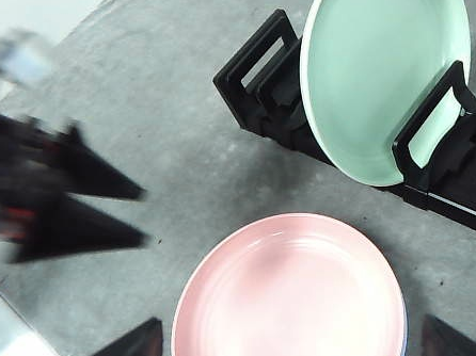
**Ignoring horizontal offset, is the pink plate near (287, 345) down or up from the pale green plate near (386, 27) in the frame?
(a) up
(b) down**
(b) down

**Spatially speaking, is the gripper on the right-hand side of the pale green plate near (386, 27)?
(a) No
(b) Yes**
(a) No

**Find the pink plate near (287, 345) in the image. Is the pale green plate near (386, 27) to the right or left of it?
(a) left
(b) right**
(b) right

